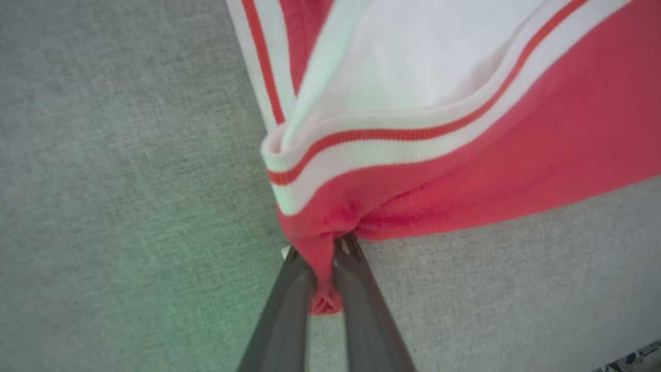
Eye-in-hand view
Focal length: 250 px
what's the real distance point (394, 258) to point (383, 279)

0.01 metres

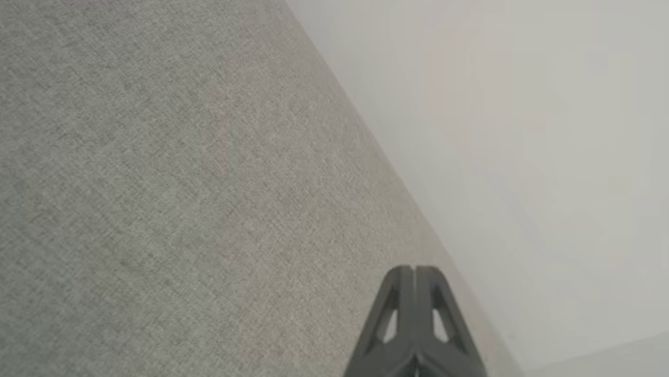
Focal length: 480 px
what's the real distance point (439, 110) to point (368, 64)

0.11 metres

